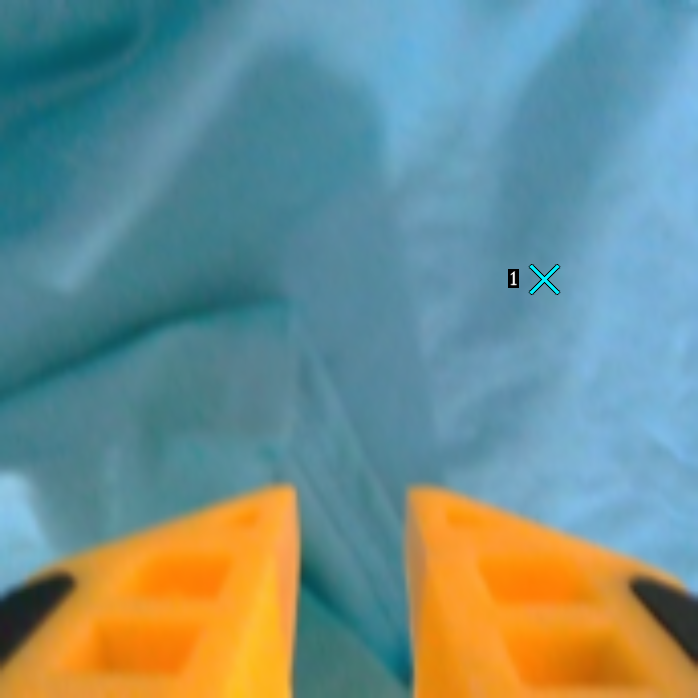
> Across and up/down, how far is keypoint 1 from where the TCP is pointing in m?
right 0.050, up 0.009
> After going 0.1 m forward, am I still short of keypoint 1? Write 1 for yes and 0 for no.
0
